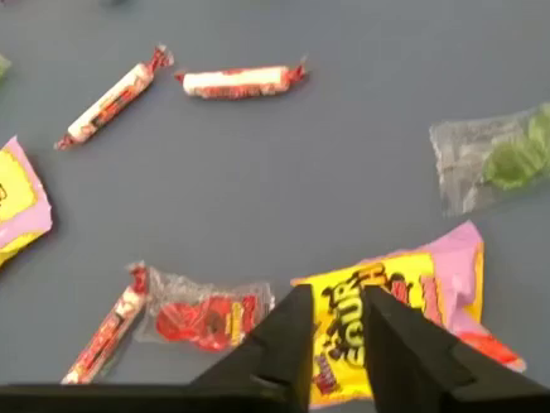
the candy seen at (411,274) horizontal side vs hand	right
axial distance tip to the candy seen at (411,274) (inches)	1.6
